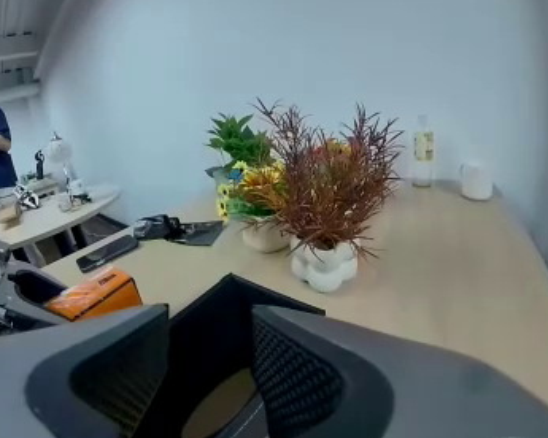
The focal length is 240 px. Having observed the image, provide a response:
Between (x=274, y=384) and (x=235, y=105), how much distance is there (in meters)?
1.131

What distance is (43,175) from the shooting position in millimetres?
2275

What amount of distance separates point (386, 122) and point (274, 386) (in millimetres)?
894

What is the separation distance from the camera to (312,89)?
0.855 metres

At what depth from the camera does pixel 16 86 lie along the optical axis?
2.089 meters

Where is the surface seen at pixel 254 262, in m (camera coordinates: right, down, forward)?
(-0.037, 0.088, 0.484)

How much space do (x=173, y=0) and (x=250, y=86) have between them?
683 millimetres

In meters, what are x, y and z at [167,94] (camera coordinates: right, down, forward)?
(-0.602, -0.736, 1.193)

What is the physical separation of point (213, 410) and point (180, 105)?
4.475ft

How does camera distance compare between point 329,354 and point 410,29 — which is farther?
point 410,29

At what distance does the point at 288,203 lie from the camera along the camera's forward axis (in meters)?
0.337

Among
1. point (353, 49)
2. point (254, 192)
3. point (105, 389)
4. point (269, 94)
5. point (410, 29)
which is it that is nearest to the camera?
point (105, 389)

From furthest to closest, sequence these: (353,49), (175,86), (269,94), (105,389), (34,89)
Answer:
(34,89) > (175,86) > (269,94) > (353,49) > (105,389)

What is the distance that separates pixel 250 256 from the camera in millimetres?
506

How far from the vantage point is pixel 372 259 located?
1.493ft

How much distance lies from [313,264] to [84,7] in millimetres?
2543

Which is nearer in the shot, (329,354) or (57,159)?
(329,354)

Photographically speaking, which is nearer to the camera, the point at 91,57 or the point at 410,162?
the point at 410,162

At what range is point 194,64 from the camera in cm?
102.3

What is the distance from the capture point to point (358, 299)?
37.1 cm

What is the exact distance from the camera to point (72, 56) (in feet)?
4.889

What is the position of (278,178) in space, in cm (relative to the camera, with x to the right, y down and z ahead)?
(1.0, -7.7, 46.1)

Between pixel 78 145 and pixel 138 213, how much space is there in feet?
4.354
